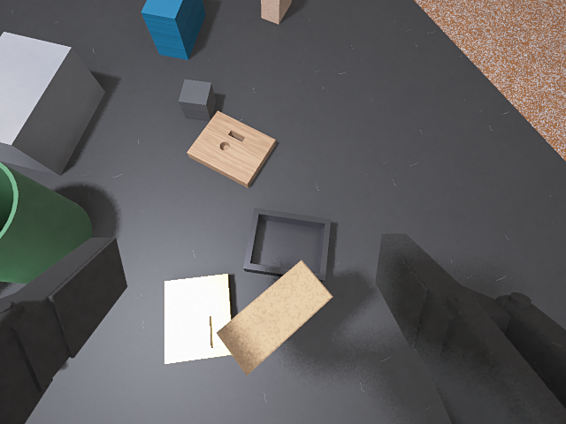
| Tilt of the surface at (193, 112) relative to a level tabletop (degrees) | 90 |
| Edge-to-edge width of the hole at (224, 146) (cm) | 1.1 |
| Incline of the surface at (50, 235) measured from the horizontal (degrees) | 90 |
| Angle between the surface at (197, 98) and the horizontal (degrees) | 0 |
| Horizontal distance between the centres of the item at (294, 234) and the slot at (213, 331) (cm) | 10.5 |
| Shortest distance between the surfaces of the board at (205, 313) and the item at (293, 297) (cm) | 0.8 |
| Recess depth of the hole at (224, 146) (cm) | 0.8 |
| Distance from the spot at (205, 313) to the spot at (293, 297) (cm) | 15.0 |
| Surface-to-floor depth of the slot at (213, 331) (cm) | 0.5 |
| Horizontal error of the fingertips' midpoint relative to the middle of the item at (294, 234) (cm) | 4.8 |
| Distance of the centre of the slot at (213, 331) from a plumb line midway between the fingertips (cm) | 5.8 |
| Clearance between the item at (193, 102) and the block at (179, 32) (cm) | 5.8 |
